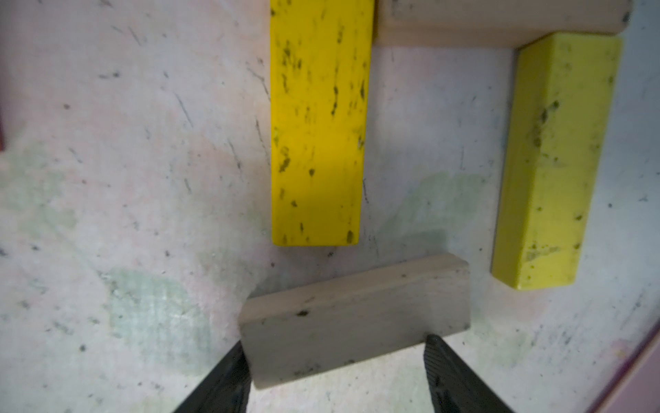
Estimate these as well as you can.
whats the distance to the tilted tan block at (354, 314) from the gripper fingers
a: 1 centimeter b: 2 centimeters
b: 2 centimeters
